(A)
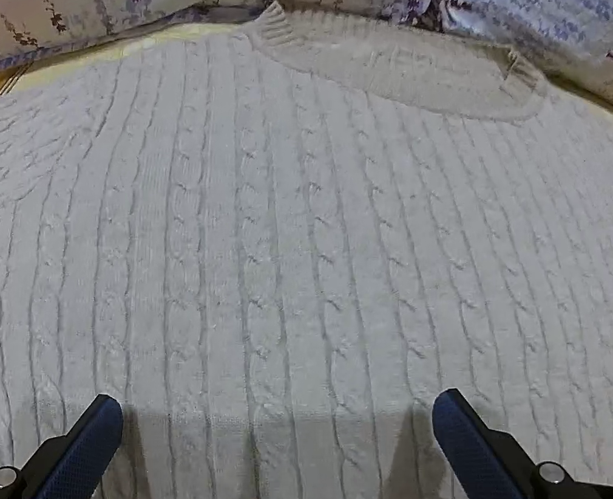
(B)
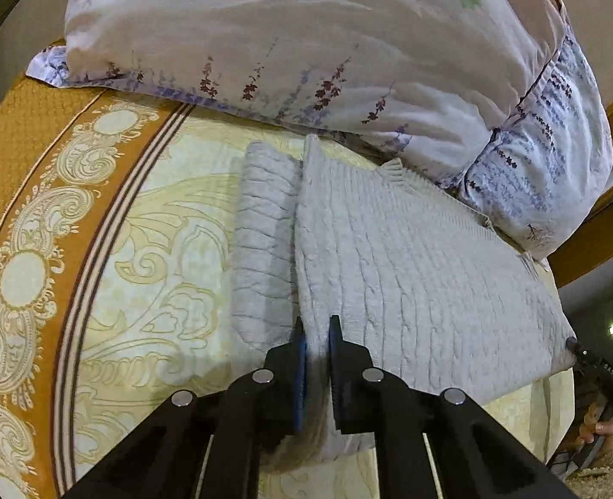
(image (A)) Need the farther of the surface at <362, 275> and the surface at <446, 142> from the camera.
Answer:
surface at <446, 142>
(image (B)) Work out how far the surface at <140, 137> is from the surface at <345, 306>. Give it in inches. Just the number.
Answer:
7.8
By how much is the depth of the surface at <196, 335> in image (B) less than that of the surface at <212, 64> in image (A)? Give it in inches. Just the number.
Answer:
3.1
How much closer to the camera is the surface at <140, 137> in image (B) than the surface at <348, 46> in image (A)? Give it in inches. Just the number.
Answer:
2.3
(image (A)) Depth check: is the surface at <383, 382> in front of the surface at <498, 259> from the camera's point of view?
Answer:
Yep.
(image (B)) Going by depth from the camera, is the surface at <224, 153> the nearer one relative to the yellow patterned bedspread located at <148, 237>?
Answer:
Nope.
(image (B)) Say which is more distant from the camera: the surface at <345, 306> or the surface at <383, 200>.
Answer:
surface at <383, 200>
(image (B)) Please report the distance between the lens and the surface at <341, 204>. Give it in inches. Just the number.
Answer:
7.6
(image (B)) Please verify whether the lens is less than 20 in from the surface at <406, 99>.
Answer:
Yep.
